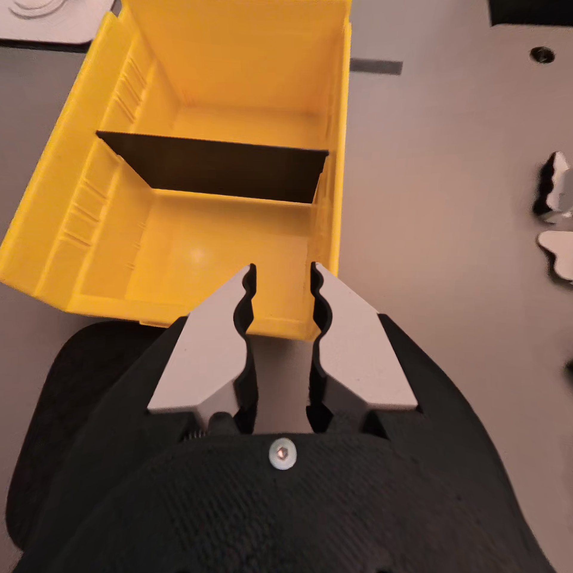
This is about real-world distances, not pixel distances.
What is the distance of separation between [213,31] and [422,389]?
0.34m

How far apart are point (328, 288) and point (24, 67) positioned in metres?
0.54

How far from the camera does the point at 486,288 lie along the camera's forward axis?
0.802 ft

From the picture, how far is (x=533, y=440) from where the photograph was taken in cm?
21.2

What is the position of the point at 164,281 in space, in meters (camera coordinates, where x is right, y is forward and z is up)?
(-0.127, 0.251, 0.005)

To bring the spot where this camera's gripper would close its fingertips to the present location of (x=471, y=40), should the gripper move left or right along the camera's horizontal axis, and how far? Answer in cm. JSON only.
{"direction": "right", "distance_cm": 25.7}

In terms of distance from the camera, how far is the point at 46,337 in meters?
0.24

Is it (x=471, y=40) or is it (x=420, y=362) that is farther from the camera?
(x=471, y=40)

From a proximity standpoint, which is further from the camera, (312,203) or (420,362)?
(312,203)

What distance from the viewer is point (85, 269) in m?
0.20

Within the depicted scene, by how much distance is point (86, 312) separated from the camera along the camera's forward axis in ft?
0.64

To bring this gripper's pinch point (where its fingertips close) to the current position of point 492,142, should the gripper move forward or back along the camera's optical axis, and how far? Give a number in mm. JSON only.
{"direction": "forward", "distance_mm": 135}

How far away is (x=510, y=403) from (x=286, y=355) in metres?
0.21

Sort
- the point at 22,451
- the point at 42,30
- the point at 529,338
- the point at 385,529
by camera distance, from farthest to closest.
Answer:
the point at 42,30 → the point at 529,338 → the point at 22,451 → the point at 385,529

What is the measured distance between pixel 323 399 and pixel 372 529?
1.35 inches

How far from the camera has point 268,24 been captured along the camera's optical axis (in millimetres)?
227

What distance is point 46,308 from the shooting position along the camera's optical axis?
0.25 metres

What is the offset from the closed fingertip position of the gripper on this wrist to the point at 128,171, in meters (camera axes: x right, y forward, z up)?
(-0.155, 0.084, 0.102)

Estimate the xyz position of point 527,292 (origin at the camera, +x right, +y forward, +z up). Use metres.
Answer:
(0.248, 0.248, -0.006)

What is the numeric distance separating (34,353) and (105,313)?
0.400 ft

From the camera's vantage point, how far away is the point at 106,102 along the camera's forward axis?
0.21 metres

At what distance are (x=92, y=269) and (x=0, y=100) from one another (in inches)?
13.24

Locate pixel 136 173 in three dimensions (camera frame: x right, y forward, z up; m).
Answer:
(-0.155, 0.248, 0.117)

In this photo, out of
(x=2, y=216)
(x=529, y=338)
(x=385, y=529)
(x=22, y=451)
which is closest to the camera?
(x=385, y=529)

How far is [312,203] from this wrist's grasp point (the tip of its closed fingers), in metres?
0.14

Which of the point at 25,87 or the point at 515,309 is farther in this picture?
the point at 25,87

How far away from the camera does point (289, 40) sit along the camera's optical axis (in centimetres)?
23.7
